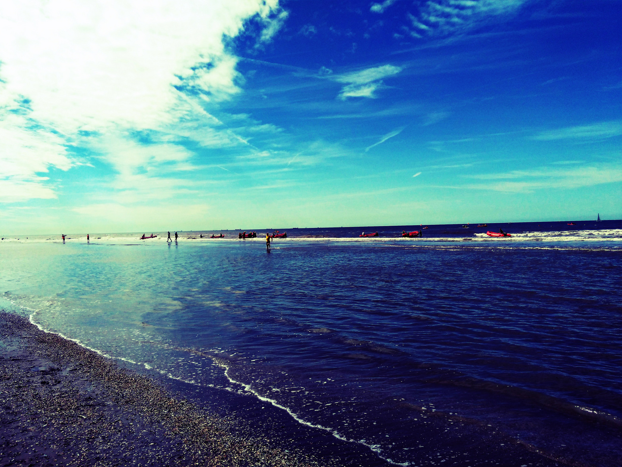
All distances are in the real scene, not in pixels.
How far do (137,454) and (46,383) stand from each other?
12.3ft

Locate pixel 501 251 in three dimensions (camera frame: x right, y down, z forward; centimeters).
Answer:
(2073, 200, 3719)

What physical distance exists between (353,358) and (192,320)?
6.31m

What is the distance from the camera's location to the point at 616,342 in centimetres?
872

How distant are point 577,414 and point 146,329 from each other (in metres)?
10.8

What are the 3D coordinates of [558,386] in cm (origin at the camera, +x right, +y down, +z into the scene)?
(469, 289, 646)

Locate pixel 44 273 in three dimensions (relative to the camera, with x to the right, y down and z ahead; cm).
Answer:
(-2038, 309, 2608)

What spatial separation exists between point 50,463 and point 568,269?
26.8m

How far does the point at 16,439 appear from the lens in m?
4.84

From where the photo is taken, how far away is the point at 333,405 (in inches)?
230

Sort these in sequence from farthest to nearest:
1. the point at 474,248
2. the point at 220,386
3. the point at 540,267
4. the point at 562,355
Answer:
the point at 474,248, the point at 540,267, the point at 562,355, the point at 220,386

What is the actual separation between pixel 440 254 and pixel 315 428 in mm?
33537

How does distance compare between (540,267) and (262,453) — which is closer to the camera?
(262,453)

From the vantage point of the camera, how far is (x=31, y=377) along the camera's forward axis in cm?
710

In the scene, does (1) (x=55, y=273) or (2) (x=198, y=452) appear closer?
(2) (x=198, y=452)

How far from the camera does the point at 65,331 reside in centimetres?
1063

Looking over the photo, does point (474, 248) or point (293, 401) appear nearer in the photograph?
point (293, 401)

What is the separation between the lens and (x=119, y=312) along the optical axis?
1303 centimetres

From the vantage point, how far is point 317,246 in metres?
59.7

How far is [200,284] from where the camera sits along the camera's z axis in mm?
19547

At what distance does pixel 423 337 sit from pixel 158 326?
8.19 metres

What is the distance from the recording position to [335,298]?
1504cm

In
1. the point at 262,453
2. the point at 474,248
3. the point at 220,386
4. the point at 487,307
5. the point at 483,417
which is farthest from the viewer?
the point at 474,248
